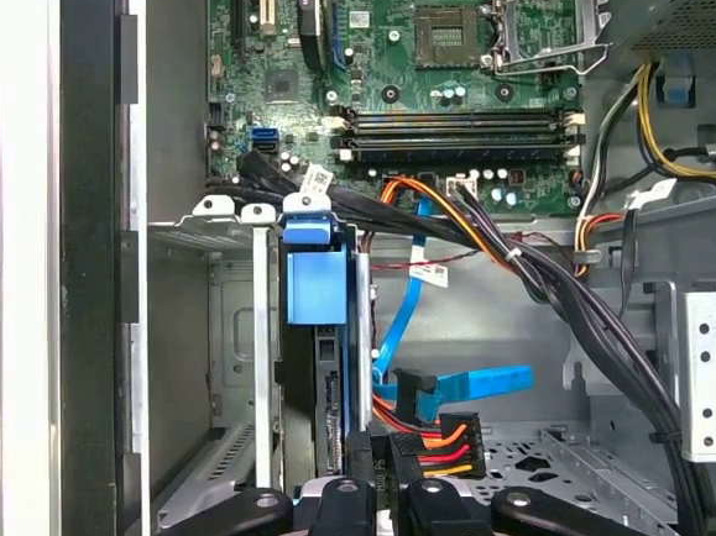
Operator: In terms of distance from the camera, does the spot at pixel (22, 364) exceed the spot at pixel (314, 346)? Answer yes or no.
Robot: yes
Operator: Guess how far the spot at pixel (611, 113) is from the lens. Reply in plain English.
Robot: Looks like 31.7 cm.
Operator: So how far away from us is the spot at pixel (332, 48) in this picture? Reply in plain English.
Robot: About 30.4 cm from the camera.
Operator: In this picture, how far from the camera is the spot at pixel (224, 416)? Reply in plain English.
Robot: Its depth is about 32.6 cm.
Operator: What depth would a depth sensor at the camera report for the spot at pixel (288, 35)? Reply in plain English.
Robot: The camera is 32.2 cm from the spot at pixel (288, 35).
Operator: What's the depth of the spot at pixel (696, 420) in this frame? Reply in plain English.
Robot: 17.5 cm, roughly.
